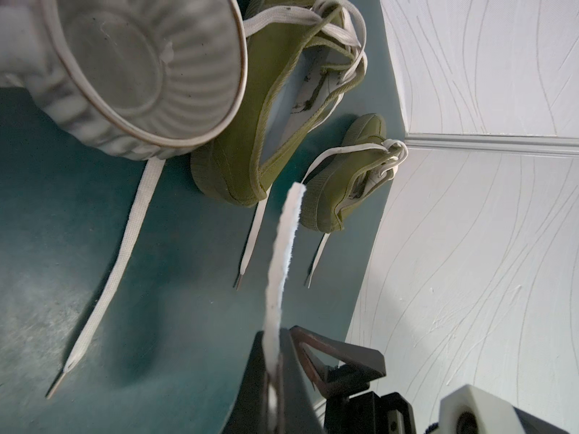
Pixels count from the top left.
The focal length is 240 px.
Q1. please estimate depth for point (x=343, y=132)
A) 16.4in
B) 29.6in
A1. A

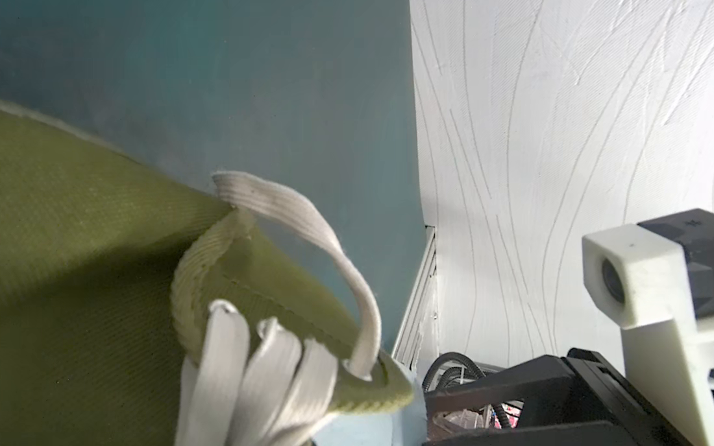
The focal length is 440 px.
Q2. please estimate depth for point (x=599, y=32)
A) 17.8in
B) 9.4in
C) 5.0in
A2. A

